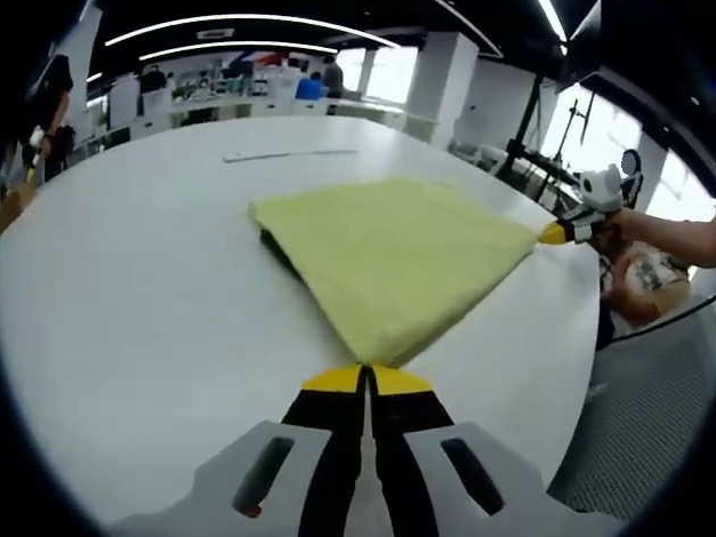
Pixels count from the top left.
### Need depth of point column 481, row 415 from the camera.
12.3 centimetres

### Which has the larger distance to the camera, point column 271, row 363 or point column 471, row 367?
point column 471, row 367

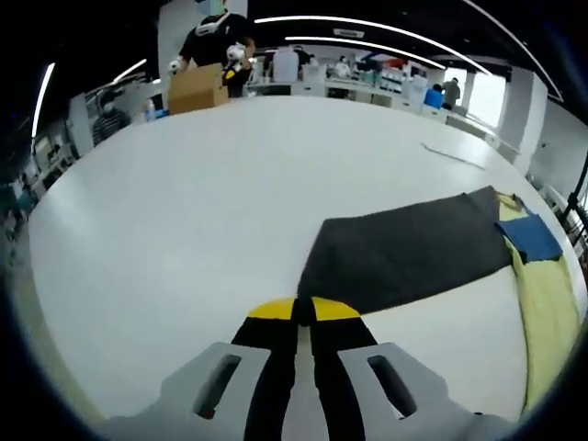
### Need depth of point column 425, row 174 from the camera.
29.9 centimetres

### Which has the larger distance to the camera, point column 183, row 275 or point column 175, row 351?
point column 183, row 275

